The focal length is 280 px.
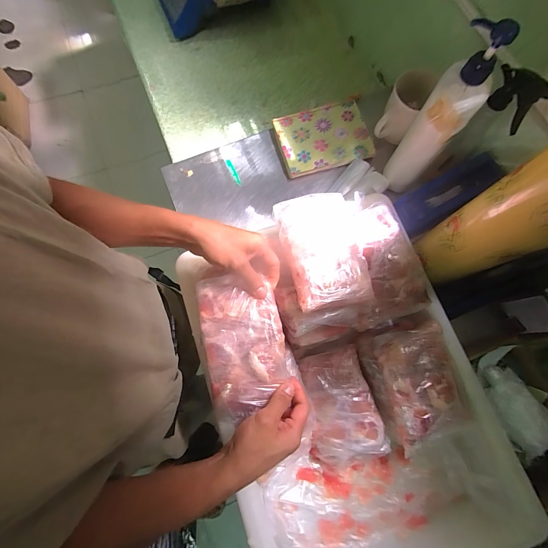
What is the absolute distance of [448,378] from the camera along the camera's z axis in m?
0.45

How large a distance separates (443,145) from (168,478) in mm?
631

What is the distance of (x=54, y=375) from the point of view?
0.730 ft

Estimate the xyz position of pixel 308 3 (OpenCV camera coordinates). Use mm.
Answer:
(96, -748, 766)

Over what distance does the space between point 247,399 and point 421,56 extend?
0.94 metres

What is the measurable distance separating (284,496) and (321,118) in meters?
0.75

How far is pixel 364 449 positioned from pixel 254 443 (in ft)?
0.76

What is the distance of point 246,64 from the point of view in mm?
756

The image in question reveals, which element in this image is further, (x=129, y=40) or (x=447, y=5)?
(x=129, y=40)

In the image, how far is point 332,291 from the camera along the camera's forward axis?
0.38m

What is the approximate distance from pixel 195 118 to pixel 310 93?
0.31 metres

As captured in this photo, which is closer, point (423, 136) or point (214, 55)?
point (423, 136)

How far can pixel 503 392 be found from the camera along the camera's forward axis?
1.553 ft

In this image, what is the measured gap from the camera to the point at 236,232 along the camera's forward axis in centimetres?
37.6

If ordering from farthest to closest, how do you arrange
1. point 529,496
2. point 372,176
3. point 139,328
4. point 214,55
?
point 214,55
point 372,176
point 529,496
point 139,328

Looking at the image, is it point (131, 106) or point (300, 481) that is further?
point (131, 106)

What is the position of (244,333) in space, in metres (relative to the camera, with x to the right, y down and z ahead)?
(-0.042, 0.086, 0.397)

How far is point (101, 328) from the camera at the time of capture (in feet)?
0.91

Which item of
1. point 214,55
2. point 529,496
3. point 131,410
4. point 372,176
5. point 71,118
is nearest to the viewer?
point 131,410

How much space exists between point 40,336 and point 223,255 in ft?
0.67

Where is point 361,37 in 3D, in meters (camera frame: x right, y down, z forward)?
(0.244, -0.659, 0.771)

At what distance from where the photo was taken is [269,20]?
773 mm

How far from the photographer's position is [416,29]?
0.70 meters
